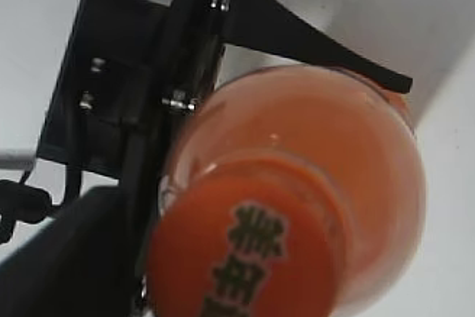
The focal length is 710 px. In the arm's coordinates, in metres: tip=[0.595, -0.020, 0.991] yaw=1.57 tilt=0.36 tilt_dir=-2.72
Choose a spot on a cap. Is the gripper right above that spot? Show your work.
Cap: pixel (245, 265)
Where the gripper would land: (316, 238)
Offset right in the picture ≈ -0.007 m
Offset up in the picture ≈ 0.003 m
Picture right, in the arm's axes = (cos(yaw), sin(yaw)) = (cos(1.57), sin(1.57)) = (0.001, 1.000)
Picture up, in the arm's axes = (-sin(yaw), cos(yaw)) = (-1.000, 0.001)
Move = offset right · picture right + offset up · picture up = -0.007 · (0.001, 1.000) + 0.003 · (-1.000, 0.001) = (-0.003, -0.007) m
Goal = tip + move = (0.595, -0.020) + (-0.003, -0.007) = (0.592, -0.027) m
Length of the move = √((-0.003)² + (-0.007)²) = 0.008 m
Lined up (within 0.02 m)? 0.008 < 0.02, so yes
